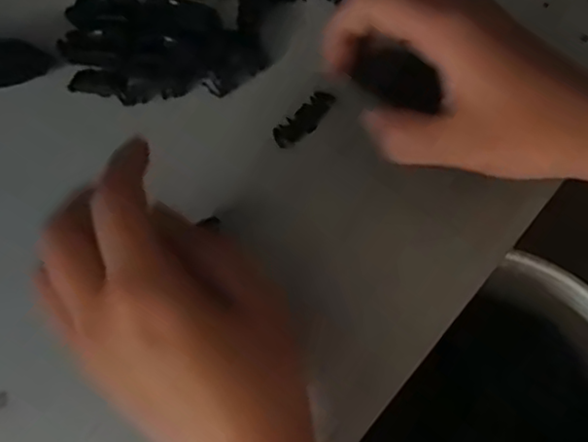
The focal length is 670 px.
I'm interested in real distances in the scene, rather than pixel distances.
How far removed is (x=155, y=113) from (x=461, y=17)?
6.32 inches

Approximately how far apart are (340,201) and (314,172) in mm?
20

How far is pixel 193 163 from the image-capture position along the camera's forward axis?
33.5 cm

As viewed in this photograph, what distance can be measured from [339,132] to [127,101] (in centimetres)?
10.8

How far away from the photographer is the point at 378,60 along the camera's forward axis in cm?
27.8

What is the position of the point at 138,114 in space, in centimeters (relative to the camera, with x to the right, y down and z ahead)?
(-7.7, -5.3, 34.6)

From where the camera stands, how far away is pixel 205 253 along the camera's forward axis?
0.262m

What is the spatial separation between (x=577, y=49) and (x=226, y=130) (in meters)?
0.186

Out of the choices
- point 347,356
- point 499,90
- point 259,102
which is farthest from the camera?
point 259,102

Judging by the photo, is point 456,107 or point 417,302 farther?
point 417,302

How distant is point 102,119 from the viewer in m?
0.349

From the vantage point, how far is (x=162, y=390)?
0.239 meters

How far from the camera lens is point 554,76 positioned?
250 millimetres

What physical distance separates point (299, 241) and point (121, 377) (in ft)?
0.386

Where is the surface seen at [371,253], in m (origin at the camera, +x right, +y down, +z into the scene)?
(0.039, 0.016, 0.336)

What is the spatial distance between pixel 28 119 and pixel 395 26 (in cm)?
19.9

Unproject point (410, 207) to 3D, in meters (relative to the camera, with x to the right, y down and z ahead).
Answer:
(0.060, -0.007, 0.342)

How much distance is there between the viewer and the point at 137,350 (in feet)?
0.784

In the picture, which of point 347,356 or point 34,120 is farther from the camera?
point 34,120

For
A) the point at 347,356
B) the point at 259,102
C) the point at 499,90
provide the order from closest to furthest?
the point at 499,90 → the point at 347,356 → the point at 259,102

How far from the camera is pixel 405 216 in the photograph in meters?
0.340

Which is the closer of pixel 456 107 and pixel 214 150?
pixel 456 107

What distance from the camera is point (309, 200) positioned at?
0.340 m
